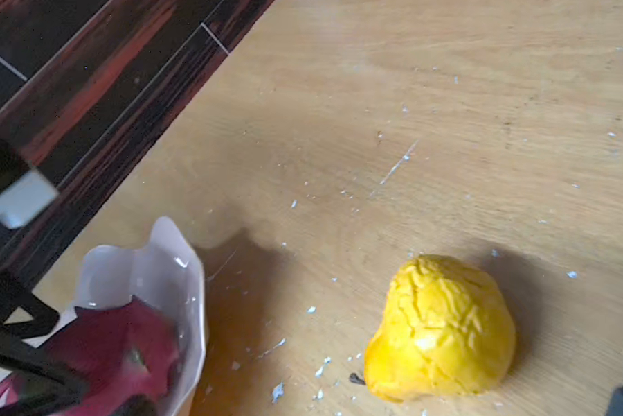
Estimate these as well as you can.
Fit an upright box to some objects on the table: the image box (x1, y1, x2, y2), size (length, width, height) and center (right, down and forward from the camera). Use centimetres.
yellow pear: [365, 255, 516, 402], [7.5, 5.2, 6.2], [6.5, 6.0, 23.8] cm

